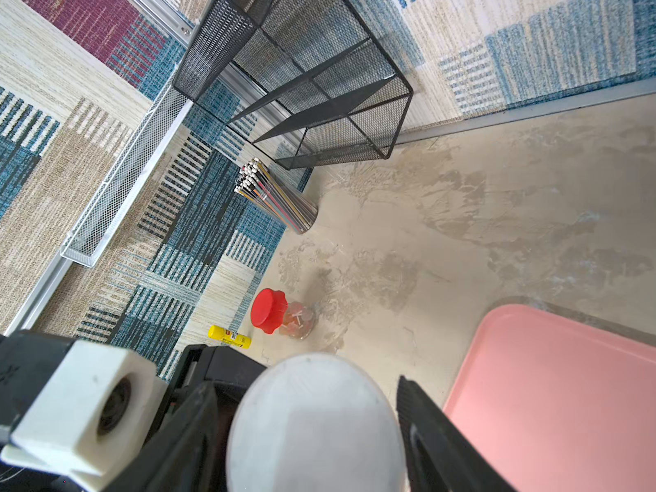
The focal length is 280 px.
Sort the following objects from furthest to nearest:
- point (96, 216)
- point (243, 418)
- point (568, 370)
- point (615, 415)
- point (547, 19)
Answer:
point (96, 216)
point (547, 19)
point (568, 370)
point (615, 415)
point (243, 418)

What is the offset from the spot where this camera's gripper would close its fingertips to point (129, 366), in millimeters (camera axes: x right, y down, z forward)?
(-66, -9, 1)

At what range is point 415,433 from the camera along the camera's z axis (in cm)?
8.4

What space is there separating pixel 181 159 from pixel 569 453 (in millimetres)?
765

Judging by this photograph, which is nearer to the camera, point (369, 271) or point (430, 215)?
point (430, 215)

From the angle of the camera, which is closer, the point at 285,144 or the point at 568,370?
the point at 568,370

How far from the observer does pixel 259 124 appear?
0.745m

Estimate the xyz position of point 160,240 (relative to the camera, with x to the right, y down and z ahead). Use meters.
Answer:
(-0.402, -0.013, 0.630)

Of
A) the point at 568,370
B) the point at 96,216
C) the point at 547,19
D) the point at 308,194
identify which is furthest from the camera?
the point at 308,194

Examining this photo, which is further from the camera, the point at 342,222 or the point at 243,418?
the point at 342,222

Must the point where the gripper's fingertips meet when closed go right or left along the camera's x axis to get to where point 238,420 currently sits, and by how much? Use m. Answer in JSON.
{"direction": "left", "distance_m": 0.022}

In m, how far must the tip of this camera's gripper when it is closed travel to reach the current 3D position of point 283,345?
0.485

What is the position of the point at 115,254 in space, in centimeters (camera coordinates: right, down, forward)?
(-47.3, 1.7, 57.8)

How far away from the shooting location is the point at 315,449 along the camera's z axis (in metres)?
0.084

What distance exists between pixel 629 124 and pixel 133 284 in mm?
857

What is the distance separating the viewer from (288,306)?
500 mm

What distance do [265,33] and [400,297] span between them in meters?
0.366

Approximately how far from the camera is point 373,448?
0.279 ft

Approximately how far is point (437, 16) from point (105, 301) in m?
0.787

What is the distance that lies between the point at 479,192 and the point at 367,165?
26.5cm

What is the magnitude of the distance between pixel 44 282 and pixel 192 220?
29.9 centimetres

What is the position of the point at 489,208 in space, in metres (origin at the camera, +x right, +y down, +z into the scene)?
(0.217, -0.047, 0.392)

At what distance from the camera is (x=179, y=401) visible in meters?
0.150

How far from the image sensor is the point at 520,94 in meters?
0.435

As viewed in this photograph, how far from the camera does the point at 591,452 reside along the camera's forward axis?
24.1cm

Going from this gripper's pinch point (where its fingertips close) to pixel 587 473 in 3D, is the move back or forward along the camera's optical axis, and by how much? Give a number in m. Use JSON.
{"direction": "forward", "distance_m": 0.142}

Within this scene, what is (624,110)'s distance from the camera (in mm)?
337
